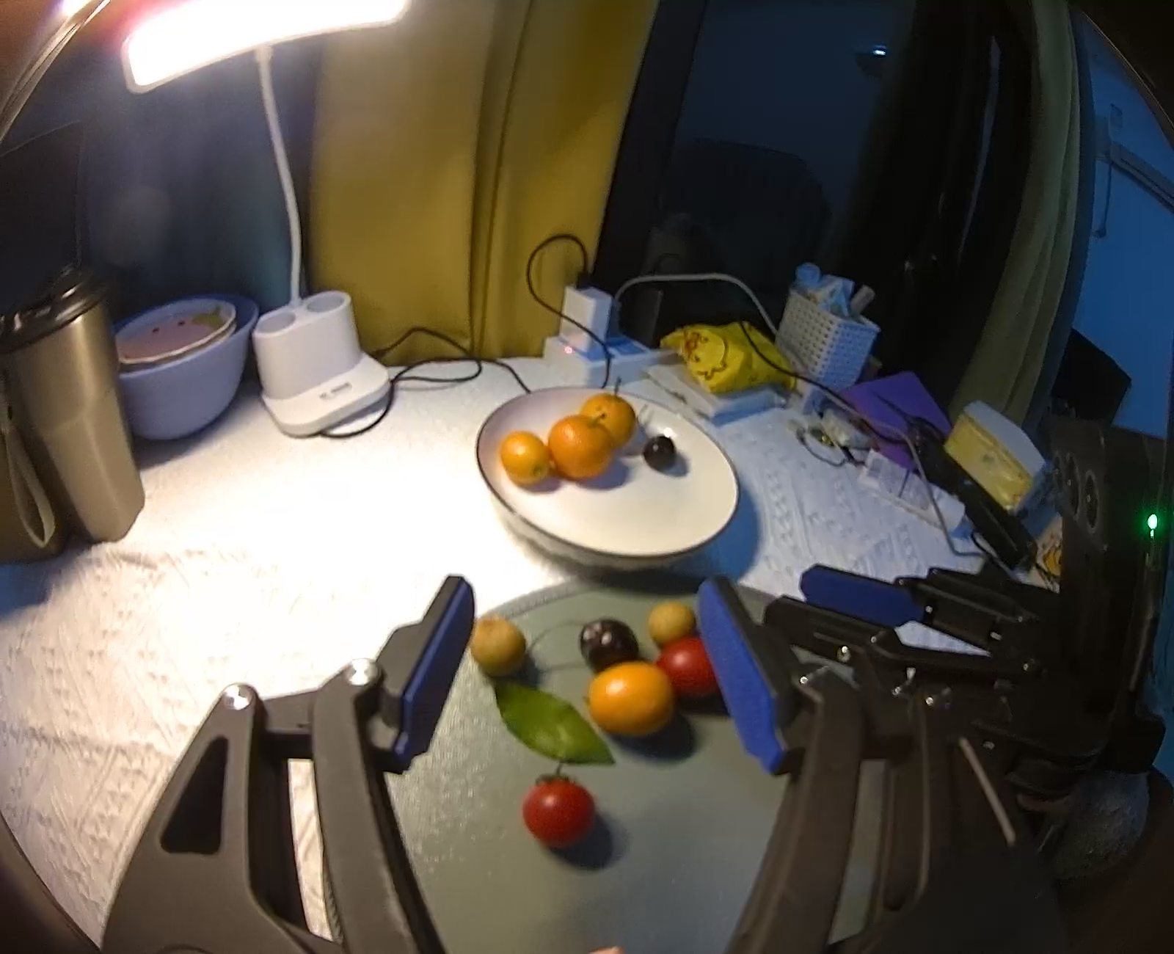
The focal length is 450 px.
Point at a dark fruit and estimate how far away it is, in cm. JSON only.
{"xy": [609, 643], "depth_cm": 19.0}
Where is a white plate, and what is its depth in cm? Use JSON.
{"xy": [633, 518], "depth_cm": 28.9}
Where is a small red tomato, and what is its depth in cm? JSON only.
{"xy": [556, 809], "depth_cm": 12.6}
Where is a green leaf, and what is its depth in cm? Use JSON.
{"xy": [544, 720], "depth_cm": 17.5}
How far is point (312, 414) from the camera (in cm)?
29.5
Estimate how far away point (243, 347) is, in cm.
26.4
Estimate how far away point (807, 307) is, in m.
0.471
